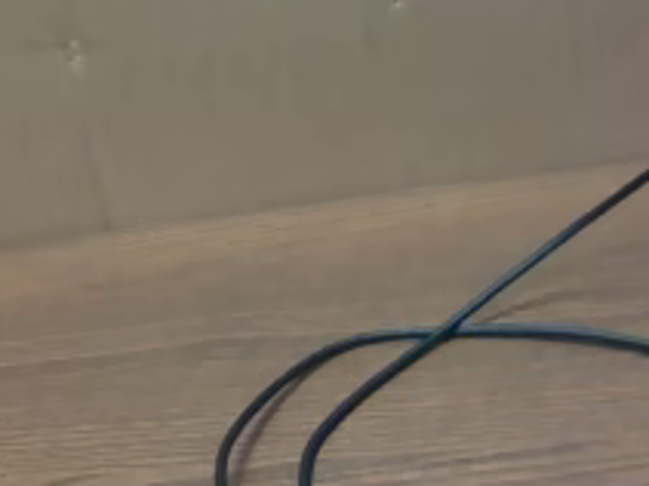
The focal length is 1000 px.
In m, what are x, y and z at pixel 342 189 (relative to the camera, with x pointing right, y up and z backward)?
(0.009, 0.033, -0.635)

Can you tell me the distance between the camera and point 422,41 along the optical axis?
0.599 meters

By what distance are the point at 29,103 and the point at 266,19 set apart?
0.511 feet

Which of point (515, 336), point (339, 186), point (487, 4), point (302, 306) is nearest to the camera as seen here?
point (515, 336)

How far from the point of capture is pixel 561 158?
628mm

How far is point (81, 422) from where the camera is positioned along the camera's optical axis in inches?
17.75

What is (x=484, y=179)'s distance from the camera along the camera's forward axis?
2.079 feet

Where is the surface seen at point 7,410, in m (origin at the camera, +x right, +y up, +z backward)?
(-0.153, -0.082, -0.465)

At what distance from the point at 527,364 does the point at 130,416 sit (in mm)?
174

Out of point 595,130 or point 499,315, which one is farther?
point 595,130

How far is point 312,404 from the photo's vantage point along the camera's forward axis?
445 mm

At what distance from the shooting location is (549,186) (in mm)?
614

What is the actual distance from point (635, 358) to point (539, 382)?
0.132 feet

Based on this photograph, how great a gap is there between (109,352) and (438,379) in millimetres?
165

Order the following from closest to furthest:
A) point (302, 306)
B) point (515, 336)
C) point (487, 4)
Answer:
point (515, 336) → point (302, 306) → point (487, 4)

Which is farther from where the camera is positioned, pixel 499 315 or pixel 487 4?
pixel 487 4

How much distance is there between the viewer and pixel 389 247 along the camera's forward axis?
0.571 meters

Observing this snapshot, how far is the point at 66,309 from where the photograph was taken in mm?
552

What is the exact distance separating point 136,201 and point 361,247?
156 millimetres

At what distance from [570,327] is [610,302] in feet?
0.109

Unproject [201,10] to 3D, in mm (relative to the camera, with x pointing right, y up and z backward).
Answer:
(-73, 136, -589)

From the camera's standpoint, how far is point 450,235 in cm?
57.3

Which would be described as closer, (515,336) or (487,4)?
(515,336)
